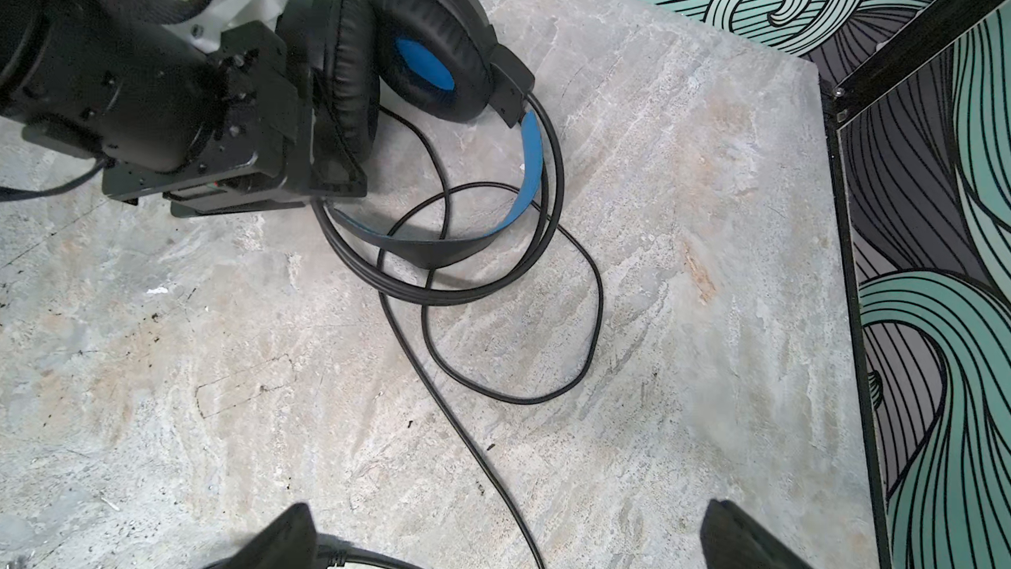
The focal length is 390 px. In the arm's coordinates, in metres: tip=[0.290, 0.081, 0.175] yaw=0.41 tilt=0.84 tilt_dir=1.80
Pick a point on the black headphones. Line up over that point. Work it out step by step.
Black headphones: at (429, 56)
Spot straight below the gripper: (452, 480)
Gap right in the picture ≈ -0.031 m
Gap up in the picture ≈ 0.260 m
Picture right, in the arm's axes = (cos(yaw), sin(yaw)) = (cos(0.41), sin(0.41)) = (0.917, 0.399)
Picture up, in the arm's axes = (-sin(yaw), cos(yaw)) = (-0.399, 0.917)
Move = gap right · picture right + gap up · picture up = -0.031 · (0.917, 0.399) + 0.260 · (-0.399, 0.917) = (-0.132, 0.226) m
Goal = tip + move = (0.290, 0.081) + (-0.132, 0.226) = (0.158, 0.307) m
Length of the move = √((-0.132)² + 0.226²) = 0.262 m
Lined up to begin with (within 0.02 m)? 0.262 ≥ 0.02, so no
